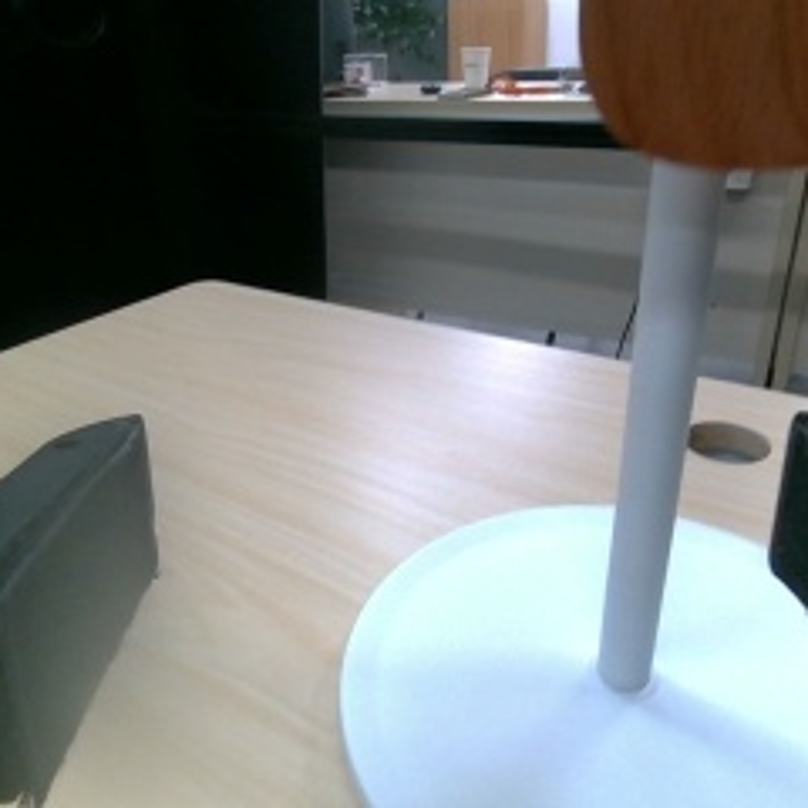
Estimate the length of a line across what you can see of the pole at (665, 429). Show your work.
Actual span: about 1.9 cm
Edge pixels: (622, 424), (689, 432)
Span in pixels = sqrt((689 - 622)^2 + (432 - 424)^2) = 67 px
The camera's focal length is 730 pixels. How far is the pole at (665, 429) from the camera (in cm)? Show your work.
Distance = focal length * actual span / span in pixels = 730 * 1.9 / 67 = 20.7 cm
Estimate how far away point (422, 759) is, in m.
0.239
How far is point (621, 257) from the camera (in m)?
1.655
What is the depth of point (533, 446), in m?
0.443
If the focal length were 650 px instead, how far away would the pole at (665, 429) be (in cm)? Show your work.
Distance = focal length * actual span / span in pixels = 650 * 1.9 / 67 = 18.4 cm
